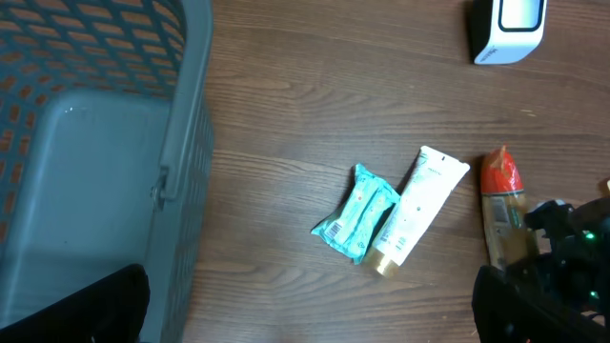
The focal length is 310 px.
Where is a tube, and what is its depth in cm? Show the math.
Location: (439, 171)
Edge pixels: (369, 265), (447, 155)
Span in pixels = √((447 - 369)² + (265 - 155)²) = 135 px
Actual span ≈ 20.4 cm
Distance from the camera = focal length · actual span / span in pixels = 310 · 20.4 / 135 = 46.8 cm
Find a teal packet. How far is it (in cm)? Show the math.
Location: (344, 230)
Edge pixels: (334, 249), (381, 179)
Span in pixels = √((381 - 334)² + (249 - 179)²) = 84 px
Actual span ≈ 12.2 cm
Distance from the camera = focal length · actual span / span in pixels = 310 · 12.2 / 84 = 45.0 cm
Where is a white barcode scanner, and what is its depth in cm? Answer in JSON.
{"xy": [507, 20], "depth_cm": 46.8}
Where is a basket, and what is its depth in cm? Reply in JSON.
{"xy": [107, 138], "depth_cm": 44.8}
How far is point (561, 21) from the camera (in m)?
0.559
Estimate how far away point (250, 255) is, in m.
0.452
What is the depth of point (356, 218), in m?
0.445
